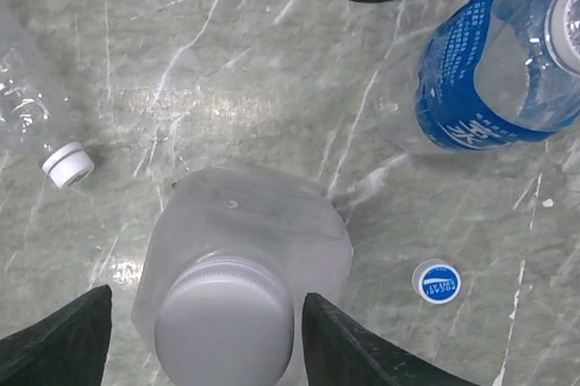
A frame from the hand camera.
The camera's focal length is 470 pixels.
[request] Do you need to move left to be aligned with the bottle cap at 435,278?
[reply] no
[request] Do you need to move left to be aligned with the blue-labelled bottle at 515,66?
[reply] no
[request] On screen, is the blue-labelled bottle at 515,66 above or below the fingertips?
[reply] The blue-labelled bottle at 515,66 appears above the fingertips in the picture.
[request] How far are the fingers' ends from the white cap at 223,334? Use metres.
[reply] 0.023 metres.
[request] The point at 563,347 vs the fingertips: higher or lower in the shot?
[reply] The point at 563,347 is lower in the shot.
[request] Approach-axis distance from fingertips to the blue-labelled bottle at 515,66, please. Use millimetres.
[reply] 65 millimetres or so.
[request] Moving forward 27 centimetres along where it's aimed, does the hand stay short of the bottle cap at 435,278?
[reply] no
